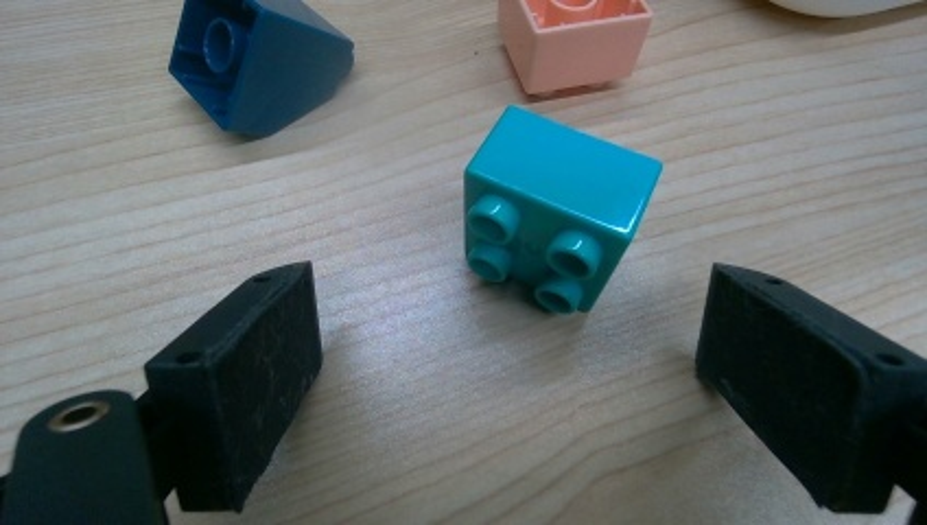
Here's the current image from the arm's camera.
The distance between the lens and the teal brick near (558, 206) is 8 centimeters.
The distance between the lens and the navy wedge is 11 centimeters.
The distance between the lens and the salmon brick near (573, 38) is 12 centimeters.
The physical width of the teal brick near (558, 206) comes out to 3 centimeters.
